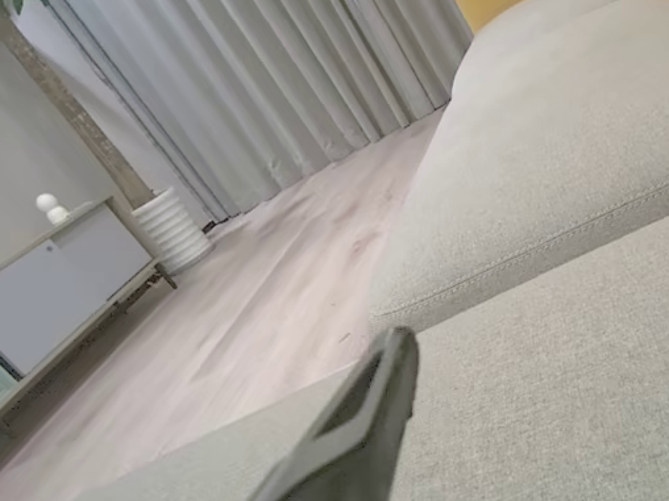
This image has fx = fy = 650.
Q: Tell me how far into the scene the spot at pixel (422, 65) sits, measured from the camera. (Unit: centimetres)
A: 366.1
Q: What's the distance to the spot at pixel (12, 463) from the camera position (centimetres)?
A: 236.9
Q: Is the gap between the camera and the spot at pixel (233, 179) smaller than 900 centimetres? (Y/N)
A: Y
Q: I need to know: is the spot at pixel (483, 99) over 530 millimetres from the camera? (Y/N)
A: Y
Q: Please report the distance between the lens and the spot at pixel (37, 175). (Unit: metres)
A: 3.474
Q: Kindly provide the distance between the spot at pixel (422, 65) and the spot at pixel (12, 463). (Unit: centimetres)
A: 258.4
